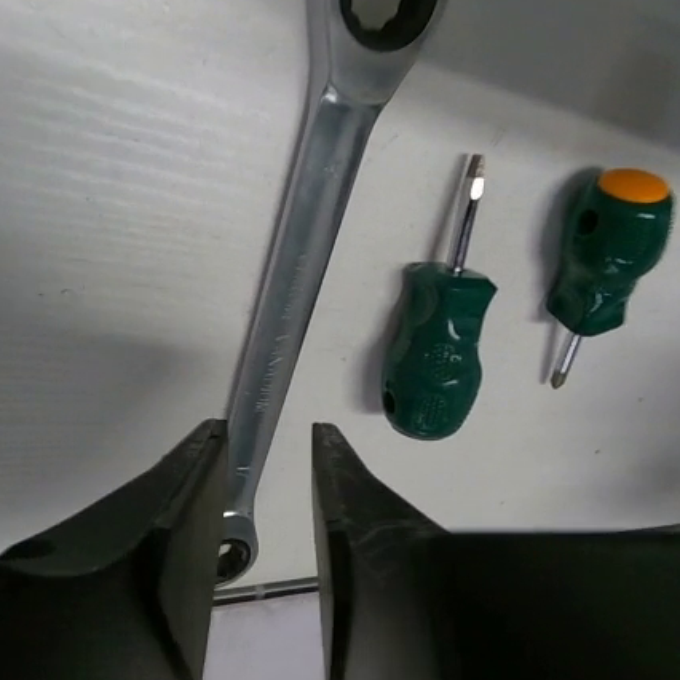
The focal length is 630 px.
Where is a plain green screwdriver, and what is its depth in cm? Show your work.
Pixel: (433, 363)
Endpoints: (422, 437), (464, 172)
Size in pixels = sqrt((464 - 422)^2 + (437 - 172)^2) = 268 px
Real size: about 9.0 cm
Depth = focal length * real size / size in pixels = 630 * 9.0 / 268 = 21.2 cm
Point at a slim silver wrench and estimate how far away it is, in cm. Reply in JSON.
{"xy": [361, 63], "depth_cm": 16.7}
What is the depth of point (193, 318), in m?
0.19
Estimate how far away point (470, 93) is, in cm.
18.9
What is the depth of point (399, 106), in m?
0.18
